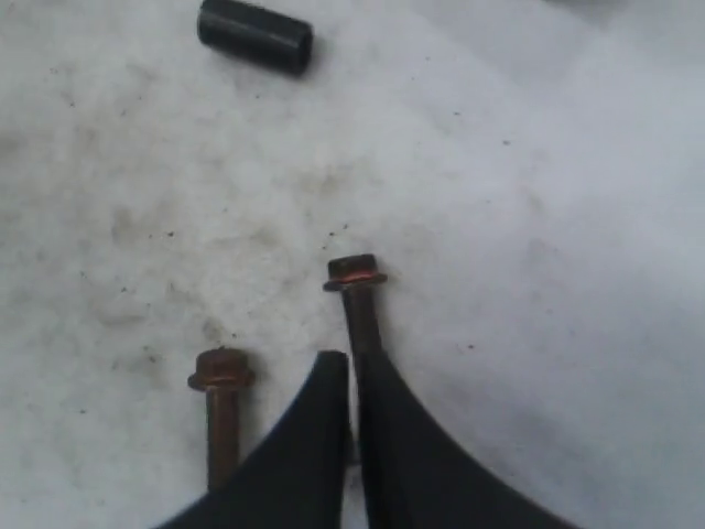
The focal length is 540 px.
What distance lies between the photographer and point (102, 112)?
0.187m

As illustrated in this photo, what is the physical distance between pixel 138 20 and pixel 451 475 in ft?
0.594

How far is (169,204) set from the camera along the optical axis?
0.600 ft

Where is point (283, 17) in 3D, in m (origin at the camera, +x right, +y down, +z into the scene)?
(-0.022, -0.071, 0.174)

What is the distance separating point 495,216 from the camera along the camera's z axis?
177 mm

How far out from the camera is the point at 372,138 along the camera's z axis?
0.181 metres

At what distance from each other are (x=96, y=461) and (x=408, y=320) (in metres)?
0.111

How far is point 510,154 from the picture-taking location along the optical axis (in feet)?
0.584

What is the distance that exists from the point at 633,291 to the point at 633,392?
32mm

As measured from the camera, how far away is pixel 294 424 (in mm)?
85

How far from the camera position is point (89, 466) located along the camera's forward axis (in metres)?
0.177

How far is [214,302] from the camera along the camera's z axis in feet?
0.589

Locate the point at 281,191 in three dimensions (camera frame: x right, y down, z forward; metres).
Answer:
(-0.024, -0.016, 0.181)

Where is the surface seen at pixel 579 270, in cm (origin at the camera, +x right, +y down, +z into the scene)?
(7.3, 1.0, 17.4)

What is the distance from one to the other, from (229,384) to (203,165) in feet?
0.238

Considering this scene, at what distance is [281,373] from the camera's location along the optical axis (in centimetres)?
17.7

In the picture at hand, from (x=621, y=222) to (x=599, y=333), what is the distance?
3.6 cm

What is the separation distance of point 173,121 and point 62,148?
39 millimetres
